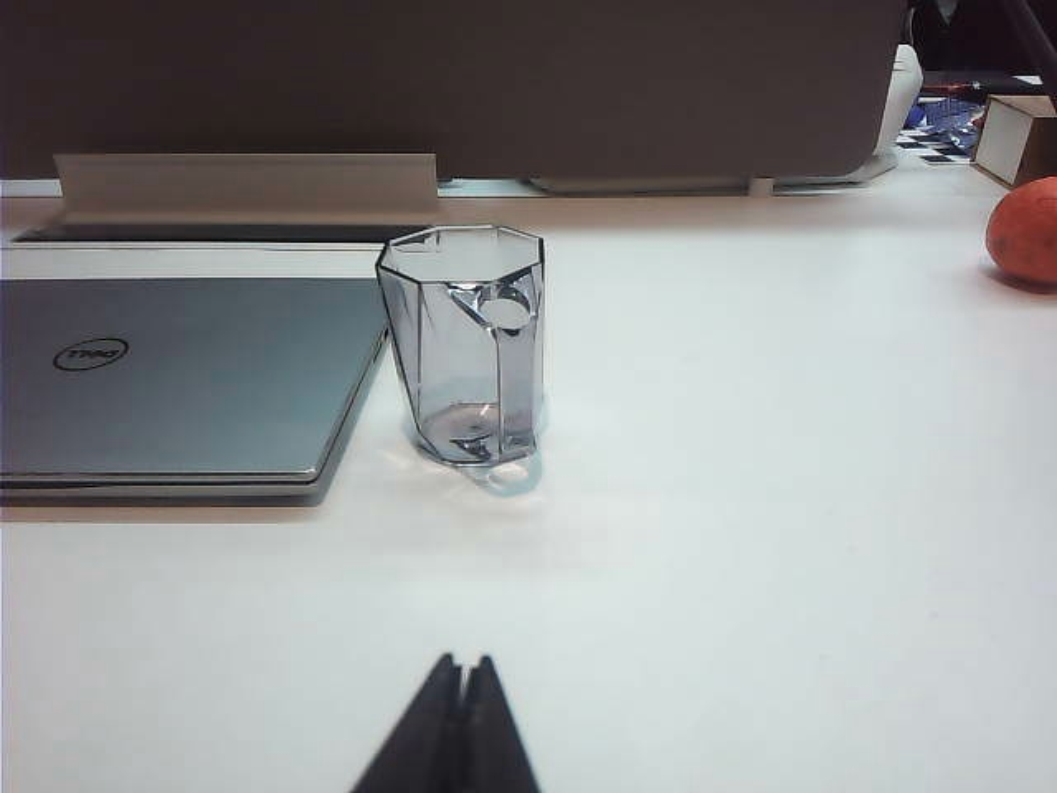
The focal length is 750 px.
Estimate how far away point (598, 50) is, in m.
0.672
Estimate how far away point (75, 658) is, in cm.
28.1
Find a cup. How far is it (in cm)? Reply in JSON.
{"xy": [464, 346], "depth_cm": 32.9}
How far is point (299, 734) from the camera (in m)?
0.253
